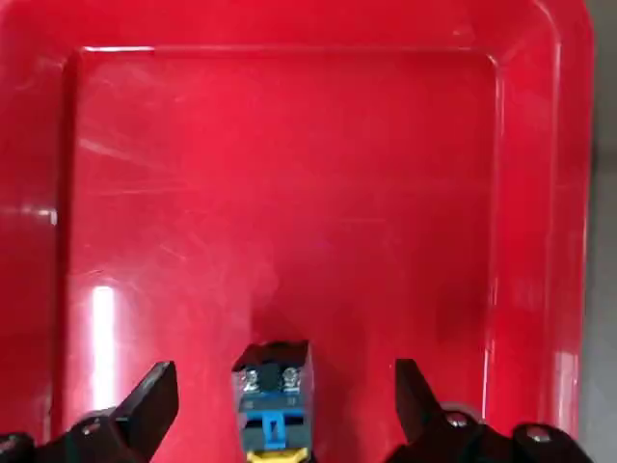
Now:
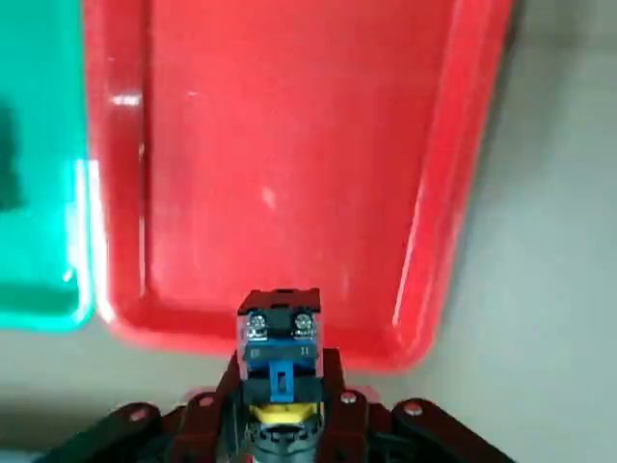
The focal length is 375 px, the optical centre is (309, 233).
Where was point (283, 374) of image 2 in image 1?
moved
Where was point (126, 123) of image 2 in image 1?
[20, 325]
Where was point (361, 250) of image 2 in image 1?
out of view
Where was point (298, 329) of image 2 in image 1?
moved
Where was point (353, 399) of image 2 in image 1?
on the gripper
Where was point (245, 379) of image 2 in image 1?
on the gripper
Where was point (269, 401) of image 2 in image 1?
moved
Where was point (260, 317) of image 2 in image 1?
moved
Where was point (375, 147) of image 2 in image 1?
[398, 335]
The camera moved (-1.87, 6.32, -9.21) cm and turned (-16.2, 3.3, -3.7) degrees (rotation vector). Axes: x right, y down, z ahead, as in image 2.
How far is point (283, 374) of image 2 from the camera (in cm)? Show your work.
In image 1: it moved, so can't triangulate
Estimated depth ~ 13.1 cm
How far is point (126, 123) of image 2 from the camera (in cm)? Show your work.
In image 1: (20, 325)
Lens distortion: small
Corrected for the turn = (20, 325) rotated by (16.2, -3.3, 3.7) degrees = (-11, 199)
Shift in x = -11 - 126 = -137 px
Pixels from centre = -11 - 309 = -320 px
Depth = (focal length * move right - pixels from centre * move ahead) / shift = (375 * (-1.87) - (-320) * (-9.21)) / (-137) = (-701.25 - 2947.2) / (-137) = -3648.45 / (-137) = 26.6 cm
